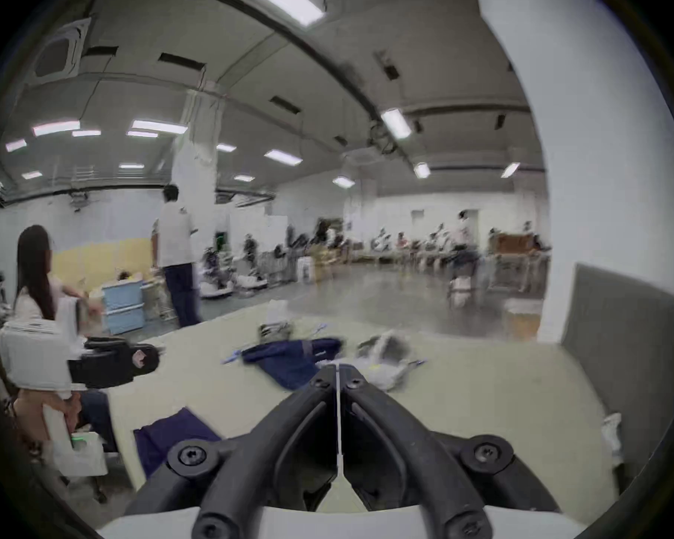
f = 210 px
Can you estimate how far the point at (461, 323) is from the point at (243, 422) in centimetres? A rough figure will do. Reply in plain English. The actual distance between the point at (243, 422) and the point at (461, 323) is close to 259 centimeters.
Tell me the depth offset from the point at (243, 422) to the point at (332, 347). [centimetres] A rough figure will do. Reply in plain English. The depth gap between the point at (243, 422) and the farther point at (332, 347) is 37 centimeters.
From the point at (332, 347), how far is the point at (199, 410) in centimetres? A rough figure will do. Reply in plain English. Measured point to point, the point at (332, 347) and the point at (199, 410) are 55 centimeters apart.
Which is the more distant of the point at (461, 323) and the point at (199, 410)? Reply in plain English. As for the point at (461, 323) and the point at (199, 410), the farther away is the point at (461, 323).
Which is closest to the camera between the point at (205, 345) and the point at (393, 346)? Reply in plain English. Looking at the point at (205, 345) and the point at (393, 346), what sits nearer the lens is the point at (393, 346).
What's the depth of the point at (379, 332) in this frame in centimetres? A rough figure will do. Reply in plain English. In camera coordinates, the point at (379, 332) has a depth of 105 centimeters.
